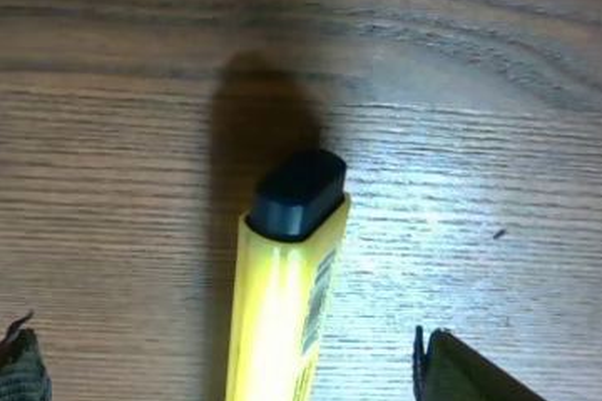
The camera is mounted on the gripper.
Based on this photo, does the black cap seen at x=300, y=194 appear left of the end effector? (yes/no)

no

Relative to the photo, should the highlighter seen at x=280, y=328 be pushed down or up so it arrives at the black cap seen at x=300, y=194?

up

